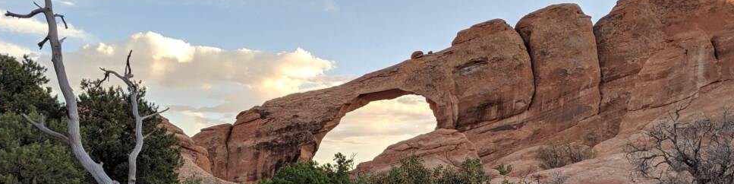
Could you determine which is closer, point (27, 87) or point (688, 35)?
point (27, 87)

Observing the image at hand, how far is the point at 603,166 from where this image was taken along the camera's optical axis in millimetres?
37918

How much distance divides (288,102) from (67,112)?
1963 inches

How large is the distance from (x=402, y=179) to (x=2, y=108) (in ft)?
54.9

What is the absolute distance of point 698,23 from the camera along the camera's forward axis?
5511 centimetres

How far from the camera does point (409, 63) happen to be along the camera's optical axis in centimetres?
5982

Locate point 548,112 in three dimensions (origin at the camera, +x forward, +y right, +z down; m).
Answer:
(57.05, 15.30, 1.70)

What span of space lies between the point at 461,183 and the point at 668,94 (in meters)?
33.9

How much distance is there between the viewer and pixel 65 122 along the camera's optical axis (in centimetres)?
2487

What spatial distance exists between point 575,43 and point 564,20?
7.70 ft

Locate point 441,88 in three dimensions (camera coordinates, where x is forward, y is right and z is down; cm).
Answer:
(5851, 641, -29)

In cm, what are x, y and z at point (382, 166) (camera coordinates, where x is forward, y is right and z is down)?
(4698, 106, 515)

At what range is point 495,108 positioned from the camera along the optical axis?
190 ft

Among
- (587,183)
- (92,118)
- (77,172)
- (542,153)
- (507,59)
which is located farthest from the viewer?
(507,59)

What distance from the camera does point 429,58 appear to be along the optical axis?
5976cm

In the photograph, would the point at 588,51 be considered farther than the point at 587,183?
Yes

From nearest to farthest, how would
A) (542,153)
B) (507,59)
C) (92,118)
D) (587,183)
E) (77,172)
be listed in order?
(77,172)
(92,118)
(587,183)
(542,153)
(507,59)

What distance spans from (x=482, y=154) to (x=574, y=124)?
8018 millimetres

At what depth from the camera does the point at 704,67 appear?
2060 inches

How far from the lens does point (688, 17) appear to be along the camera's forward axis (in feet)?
182

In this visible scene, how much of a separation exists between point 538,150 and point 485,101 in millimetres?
8199

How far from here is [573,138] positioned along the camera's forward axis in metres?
54.8

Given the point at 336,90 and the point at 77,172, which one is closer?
the point at 77,172
